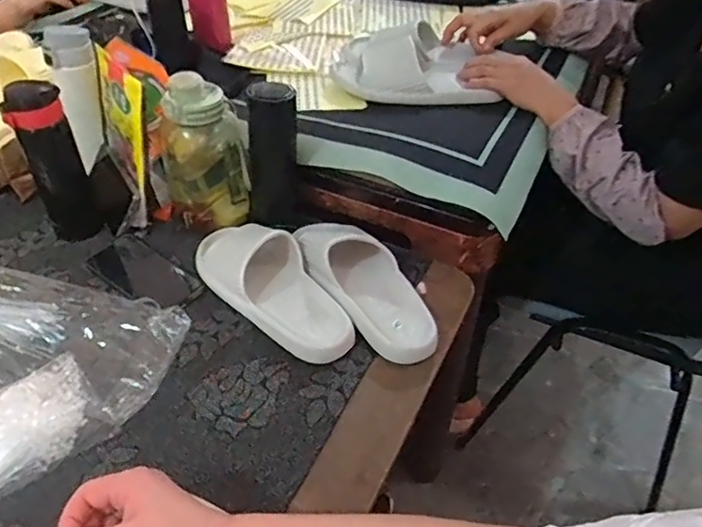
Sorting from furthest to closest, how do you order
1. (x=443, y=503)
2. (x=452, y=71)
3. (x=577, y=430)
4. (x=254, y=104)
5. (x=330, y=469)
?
(x=577, y=430)
(x=443, y=503)
(x=452, y=71)
(x=254, y=104)
(x=330, y=469)

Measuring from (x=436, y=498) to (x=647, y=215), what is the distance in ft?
2.39

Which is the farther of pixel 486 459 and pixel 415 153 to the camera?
pixel 486 459

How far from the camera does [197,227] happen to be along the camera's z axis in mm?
833

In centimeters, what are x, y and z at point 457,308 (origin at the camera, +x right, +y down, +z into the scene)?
(13.7, 5.7, 72.7)

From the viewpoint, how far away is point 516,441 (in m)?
1.29

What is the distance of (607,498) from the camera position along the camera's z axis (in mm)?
1201

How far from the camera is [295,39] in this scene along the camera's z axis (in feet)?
3.45

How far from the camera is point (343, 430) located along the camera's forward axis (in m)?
0.60

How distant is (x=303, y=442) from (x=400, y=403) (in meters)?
0.11

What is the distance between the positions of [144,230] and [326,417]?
41.5 centimetres

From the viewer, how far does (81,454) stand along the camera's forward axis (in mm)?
560

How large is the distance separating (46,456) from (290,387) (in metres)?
0.24

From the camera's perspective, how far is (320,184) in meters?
0.80

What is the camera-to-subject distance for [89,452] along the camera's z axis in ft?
1.84

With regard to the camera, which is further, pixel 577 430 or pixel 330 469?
pixel 577 430

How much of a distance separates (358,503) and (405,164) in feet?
1.38

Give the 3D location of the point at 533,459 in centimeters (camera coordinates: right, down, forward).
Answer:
(40.5, 43.7, 126.4)

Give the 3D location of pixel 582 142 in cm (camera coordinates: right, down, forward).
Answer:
(33.3, -17.4, 82.0)

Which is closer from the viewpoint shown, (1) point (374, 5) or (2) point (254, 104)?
(2) point (254, 104)

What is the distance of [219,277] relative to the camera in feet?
2.33

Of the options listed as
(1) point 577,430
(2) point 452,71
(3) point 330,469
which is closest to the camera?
(3) point 330,469
